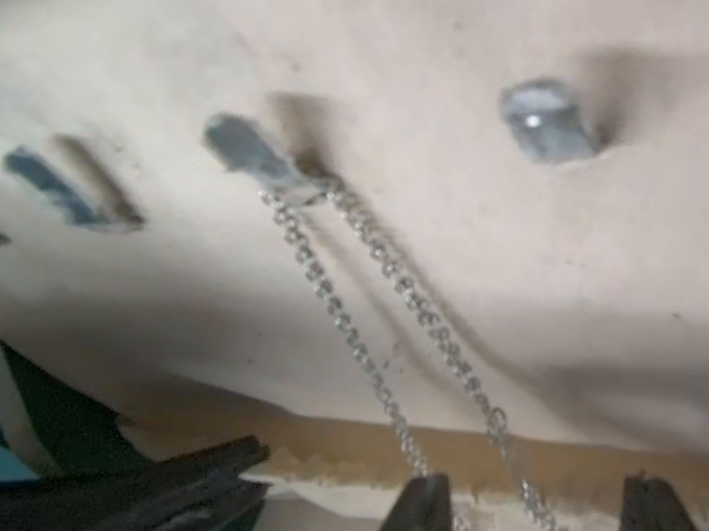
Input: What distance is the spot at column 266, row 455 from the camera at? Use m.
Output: The camera is 0.162m from the spot at column 266, row 455.
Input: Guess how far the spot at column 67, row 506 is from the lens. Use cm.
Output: Estimated at 14.2cm.
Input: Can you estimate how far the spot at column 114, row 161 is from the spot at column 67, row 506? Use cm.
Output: Close to 6.9cm.
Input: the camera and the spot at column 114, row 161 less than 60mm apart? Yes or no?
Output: No
